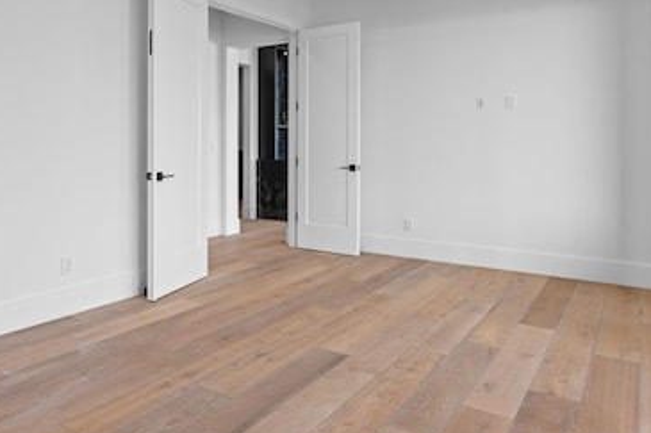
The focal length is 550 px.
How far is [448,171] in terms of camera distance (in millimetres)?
5167

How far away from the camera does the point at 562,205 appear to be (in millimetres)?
4686

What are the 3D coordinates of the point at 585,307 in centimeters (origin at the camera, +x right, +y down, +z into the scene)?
(177, 60, 392)

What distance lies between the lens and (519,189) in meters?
4.85

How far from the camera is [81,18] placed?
342 centimetres

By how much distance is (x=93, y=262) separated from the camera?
372 cm

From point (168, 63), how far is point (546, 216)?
131 inches

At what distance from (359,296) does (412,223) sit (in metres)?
1.53

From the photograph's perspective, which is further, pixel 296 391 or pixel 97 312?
pixel 97 312

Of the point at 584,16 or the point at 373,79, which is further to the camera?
the point at 373,79

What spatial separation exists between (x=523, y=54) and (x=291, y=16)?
2.31 meters

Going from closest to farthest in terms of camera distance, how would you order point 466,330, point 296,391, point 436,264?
point 296,391 → point 466,330 → point 436,264

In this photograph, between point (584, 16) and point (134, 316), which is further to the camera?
point (584, 16)

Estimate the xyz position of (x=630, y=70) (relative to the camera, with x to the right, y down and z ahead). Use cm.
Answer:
(238, -116, 429)

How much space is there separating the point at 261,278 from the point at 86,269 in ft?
4.61

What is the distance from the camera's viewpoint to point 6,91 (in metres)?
3.06

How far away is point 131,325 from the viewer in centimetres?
342

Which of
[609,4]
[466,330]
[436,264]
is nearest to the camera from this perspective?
[466,330]

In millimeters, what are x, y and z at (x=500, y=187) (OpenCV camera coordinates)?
(1540, -271, 4936)

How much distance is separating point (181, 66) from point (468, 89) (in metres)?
2.57

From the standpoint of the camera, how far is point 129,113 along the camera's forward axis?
383 centimetres

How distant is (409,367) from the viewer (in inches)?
113

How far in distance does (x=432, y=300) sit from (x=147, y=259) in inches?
81.6
